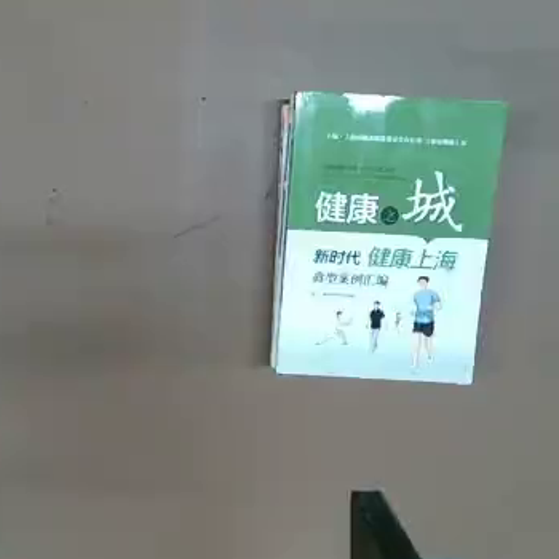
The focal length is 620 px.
(1) How much is the width of the book near 385,176? Measure in cm. Digits only.
Solution: 17.8
